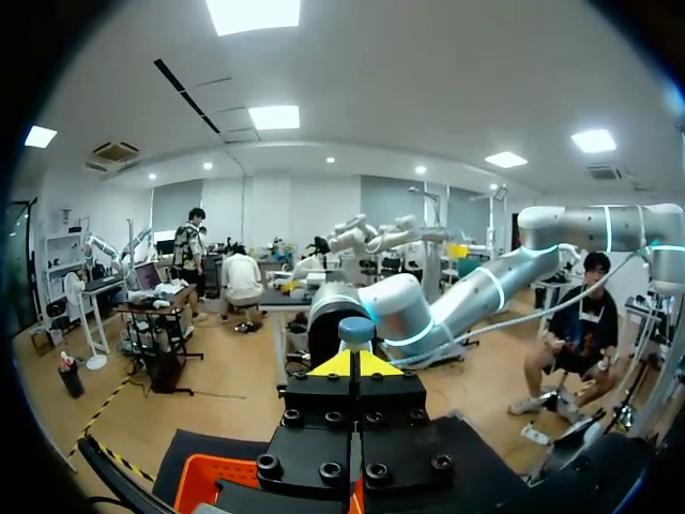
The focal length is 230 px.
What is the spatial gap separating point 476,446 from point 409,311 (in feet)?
1.210

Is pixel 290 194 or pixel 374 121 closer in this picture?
pixel 374 121

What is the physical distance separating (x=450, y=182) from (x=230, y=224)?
533.7 centimetres

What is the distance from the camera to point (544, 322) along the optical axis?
216.8 centimetres

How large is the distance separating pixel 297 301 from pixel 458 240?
502.4 cm

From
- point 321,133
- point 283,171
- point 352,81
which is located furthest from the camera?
point 283,171

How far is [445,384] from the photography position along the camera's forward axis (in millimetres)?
1595

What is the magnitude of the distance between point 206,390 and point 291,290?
1.134 m

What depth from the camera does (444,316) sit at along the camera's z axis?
1.285 feet

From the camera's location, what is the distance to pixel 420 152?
135.60 inches

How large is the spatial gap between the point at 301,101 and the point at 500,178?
170.11 inches

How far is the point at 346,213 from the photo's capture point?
4.981 meters

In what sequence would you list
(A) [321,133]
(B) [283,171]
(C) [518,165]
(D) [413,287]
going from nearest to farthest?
(D) [413,287] → (A) [321,133] → (C) [518,165] → (B) [283,171]

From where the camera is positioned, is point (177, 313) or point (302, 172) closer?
point (177, 313)

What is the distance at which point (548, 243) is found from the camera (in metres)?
0.352

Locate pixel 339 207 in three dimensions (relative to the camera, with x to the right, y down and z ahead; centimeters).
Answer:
(-30.7, -135.7, 492.5)

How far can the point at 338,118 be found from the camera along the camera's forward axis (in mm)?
2398

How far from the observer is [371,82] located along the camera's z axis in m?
1.626

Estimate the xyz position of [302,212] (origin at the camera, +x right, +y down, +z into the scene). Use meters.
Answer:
(-1.107, -1.205, 4.731)

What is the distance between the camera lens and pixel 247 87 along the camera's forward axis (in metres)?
1.484

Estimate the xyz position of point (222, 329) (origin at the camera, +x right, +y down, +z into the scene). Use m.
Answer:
(-1.677, 0.777, 2.480)

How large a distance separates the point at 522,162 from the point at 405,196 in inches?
117.97

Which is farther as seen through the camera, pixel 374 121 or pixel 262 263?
pixel 262 263
